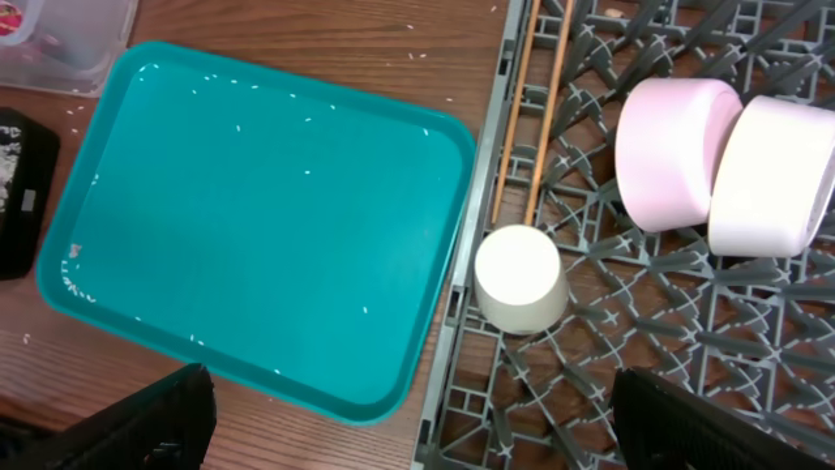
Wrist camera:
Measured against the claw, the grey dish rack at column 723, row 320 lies right.
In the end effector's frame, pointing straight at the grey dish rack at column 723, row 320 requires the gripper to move down.
